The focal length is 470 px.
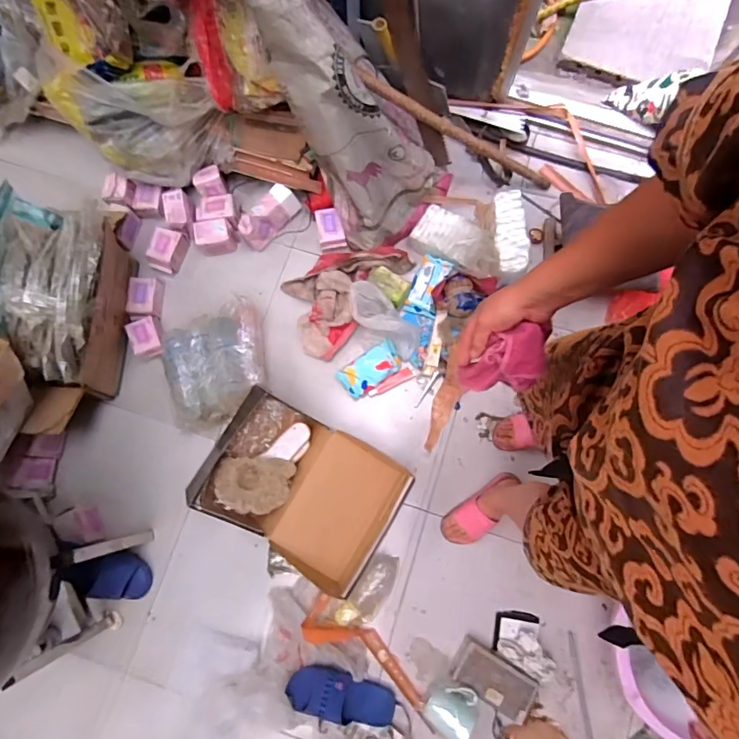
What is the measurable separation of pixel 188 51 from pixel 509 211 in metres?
0.875

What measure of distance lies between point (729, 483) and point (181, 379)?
1.139 metres

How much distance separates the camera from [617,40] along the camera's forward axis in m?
1.557

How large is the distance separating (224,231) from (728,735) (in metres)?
1.330

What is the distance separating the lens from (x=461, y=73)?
4.243 ft

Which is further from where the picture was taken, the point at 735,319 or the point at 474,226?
the point at 474,226

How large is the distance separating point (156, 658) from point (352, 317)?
95.5cm

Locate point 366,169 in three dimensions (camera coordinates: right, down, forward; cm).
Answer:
(-0.7, -49.9, 116.0)

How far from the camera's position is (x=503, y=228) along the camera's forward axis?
1235 mm

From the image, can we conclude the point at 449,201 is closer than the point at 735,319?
No

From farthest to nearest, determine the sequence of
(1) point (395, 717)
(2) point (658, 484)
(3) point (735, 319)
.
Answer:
(1) point (395, 717) > (2) point (658, 484) > (3) point (735, 319)

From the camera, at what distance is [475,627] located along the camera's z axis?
1.130 m

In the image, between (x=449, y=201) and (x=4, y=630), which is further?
(x=449, y=201)

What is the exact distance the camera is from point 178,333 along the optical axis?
1188 millimetres

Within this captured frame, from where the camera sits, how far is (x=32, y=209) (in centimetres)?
99.5

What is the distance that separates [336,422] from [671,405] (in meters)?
1.045

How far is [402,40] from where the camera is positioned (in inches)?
44.30

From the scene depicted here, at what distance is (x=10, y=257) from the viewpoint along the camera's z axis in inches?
37.97

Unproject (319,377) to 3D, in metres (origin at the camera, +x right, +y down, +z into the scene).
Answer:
(-0.138, 0.022, 1.291)

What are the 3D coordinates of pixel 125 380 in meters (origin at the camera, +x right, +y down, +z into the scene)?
(-0.656, 0.030, 1.253)

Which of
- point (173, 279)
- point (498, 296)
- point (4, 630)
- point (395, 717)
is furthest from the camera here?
point (173, 279)

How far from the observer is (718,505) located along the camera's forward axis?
219mm

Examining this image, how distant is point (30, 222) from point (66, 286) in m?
0.172
